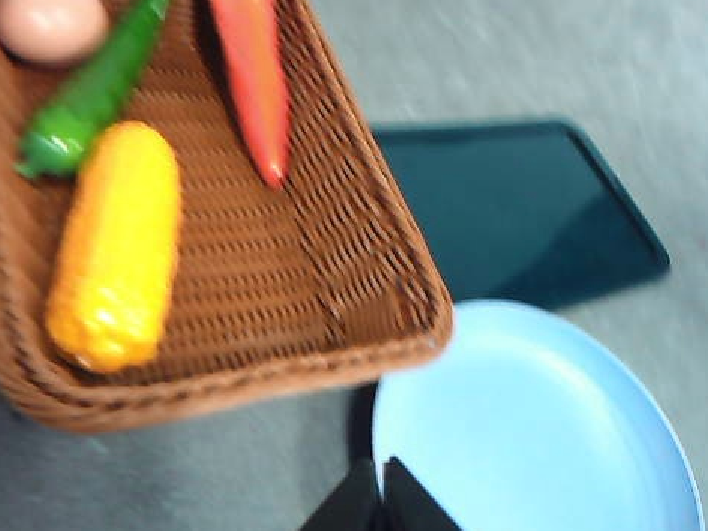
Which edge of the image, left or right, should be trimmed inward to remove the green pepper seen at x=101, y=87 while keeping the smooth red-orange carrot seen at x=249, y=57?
Left
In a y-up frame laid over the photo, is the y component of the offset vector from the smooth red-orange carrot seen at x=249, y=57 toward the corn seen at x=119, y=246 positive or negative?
Negative
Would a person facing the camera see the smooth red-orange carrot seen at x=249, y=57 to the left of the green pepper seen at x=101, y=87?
Yes
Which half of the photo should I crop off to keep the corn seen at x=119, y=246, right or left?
Right
